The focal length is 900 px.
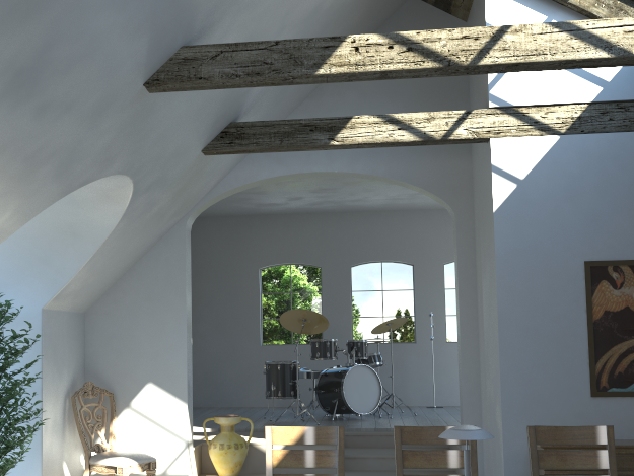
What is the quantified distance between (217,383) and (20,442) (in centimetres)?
710

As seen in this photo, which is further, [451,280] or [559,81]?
[451,280]

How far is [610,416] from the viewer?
7066 millimetres

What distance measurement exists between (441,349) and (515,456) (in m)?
6.48

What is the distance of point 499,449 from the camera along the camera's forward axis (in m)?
7.27

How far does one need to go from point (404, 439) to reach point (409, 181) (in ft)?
12.6

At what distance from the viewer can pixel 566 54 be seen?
5.40 metres

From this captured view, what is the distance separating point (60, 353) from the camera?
26.0ft

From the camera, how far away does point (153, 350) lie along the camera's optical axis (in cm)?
859

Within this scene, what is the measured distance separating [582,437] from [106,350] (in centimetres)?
494

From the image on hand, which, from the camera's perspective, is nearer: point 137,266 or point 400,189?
point 137,266

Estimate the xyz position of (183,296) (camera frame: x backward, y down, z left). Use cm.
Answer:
(-863, 57, 130)

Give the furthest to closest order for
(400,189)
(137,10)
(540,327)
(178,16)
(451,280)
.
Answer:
(451,280) > (400,189) > (540,327) > (178,16) > (137,10)

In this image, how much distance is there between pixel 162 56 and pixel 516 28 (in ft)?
6.90

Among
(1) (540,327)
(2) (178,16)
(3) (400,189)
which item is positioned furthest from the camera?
(3) (400,189)

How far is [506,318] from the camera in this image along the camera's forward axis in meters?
7.19

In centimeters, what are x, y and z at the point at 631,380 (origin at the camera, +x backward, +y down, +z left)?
(-708, 109, -239)

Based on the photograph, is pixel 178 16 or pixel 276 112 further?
pixel 276 112

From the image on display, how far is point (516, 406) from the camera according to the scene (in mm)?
7109

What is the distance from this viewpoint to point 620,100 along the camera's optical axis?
290 inches

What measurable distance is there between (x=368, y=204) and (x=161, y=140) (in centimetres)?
682

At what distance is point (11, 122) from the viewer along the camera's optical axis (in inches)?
181

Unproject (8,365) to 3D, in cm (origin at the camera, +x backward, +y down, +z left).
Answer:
(-672, 98, 237)
